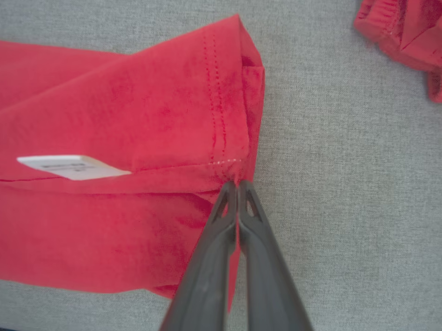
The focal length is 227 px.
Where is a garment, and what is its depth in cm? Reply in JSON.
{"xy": [133, 112], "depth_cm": 11.5}
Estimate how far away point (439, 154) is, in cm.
14.3
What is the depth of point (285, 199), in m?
0.142
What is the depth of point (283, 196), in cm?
14.2
